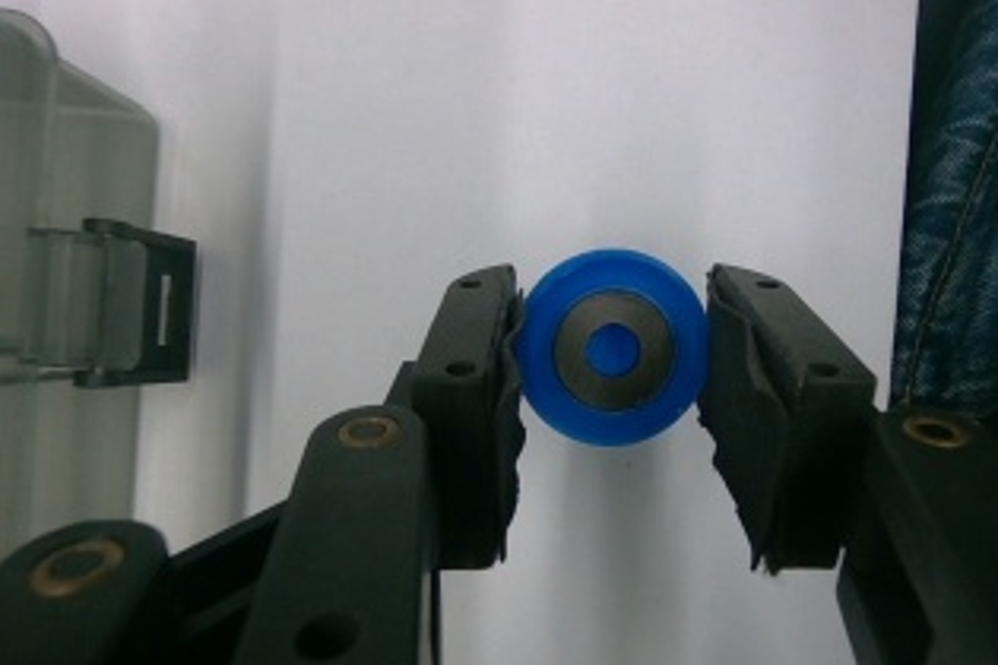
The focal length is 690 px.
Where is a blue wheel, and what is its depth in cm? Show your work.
Pixel: (609, 349)
Opposite edges: (611, 251), (611, 444)
Apparent size = 444 - 251 = 193 px
True size ≈ 2.7 cm
Depth = focal length * true size / apparent size = 690 * 2.7 / 193 = 9.7 cm
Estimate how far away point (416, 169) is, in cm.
13.3
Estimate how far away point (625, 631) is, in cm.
13.4
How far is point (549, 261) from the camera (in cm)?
13.3
